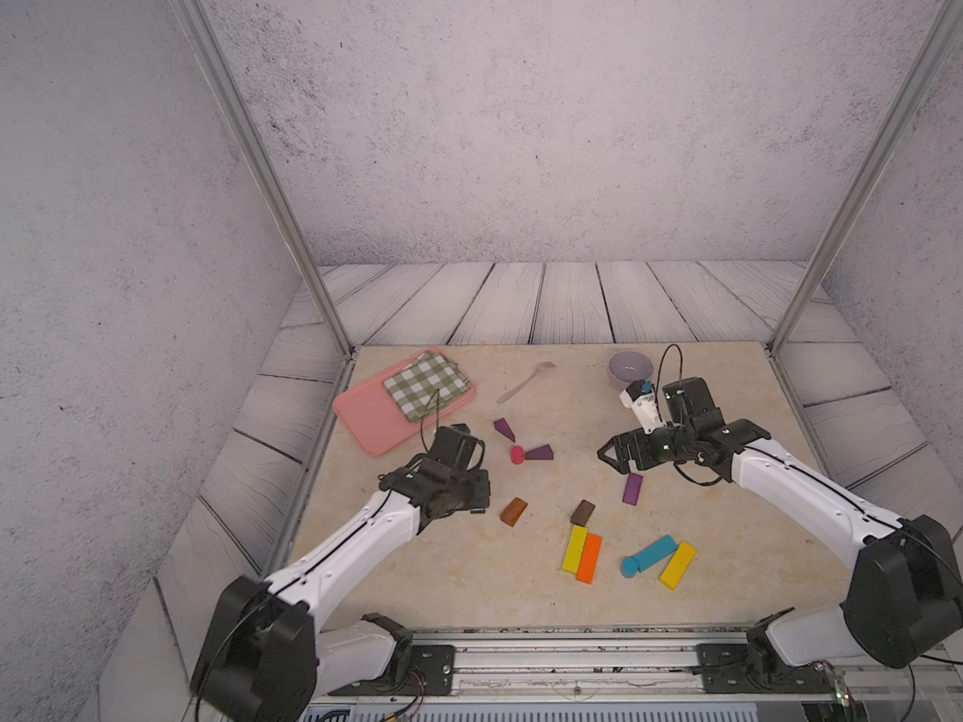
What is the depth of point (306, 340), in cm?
107.7
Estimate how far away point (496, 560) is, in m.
0.869
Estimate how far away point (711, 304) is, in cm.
117.7
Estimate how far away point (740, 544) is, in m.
0.883
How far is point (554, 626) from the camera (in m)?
0.809
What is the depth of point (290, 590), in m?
0.439
